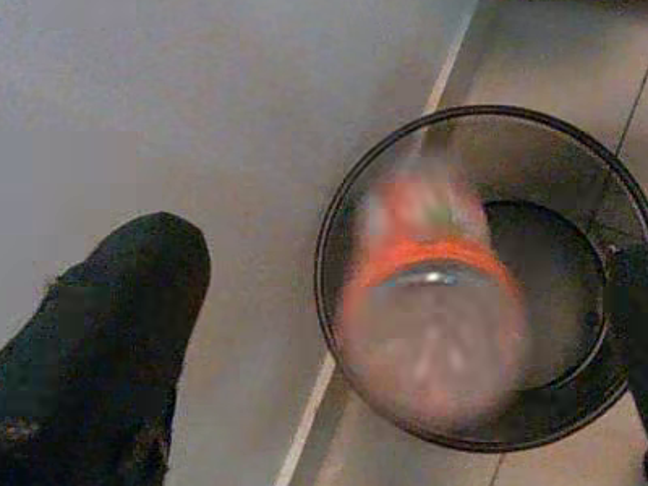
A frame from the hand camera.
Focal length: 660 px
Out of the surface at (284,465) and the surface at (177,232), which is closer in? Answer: The surface at (177,232).
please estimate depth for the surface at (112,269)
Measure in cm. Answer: 8.0 centimeters.
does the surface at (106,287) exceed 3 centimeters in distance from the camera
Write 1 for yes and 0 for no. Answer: 1
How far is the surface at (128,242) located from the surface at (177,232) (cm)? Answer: 1.0 centimeters.
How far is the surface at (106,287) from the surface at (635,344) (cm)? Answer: 7.0 centimeters.
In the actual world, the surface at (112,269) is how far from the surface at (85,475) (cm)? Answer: 2.4 centimeters.
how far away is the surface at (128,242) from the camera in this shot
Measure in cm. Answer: 8.7 centimeters.
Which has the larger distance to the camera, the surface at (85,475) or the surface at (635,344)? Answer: The surface at (635,344).
